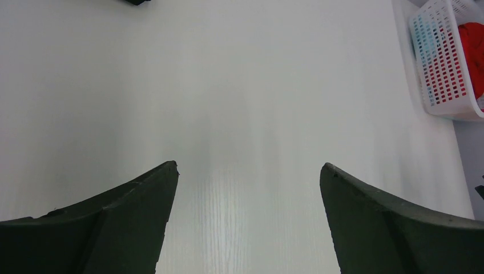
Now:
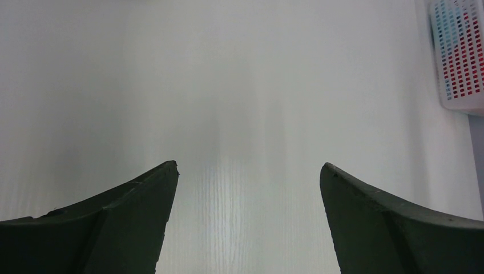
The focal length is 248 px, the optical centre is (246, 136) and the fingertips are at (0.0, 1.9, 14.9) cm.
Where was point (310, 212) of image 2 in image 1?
[304, 211]
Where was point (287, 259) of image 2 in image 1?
[281, 257]
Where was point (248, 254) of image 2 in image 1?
[243, 252]
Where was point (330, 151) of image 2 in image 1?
[323, 153]
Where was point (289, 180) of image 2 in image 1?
[283, 180]
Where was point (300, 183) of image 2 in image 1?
[294, 184]
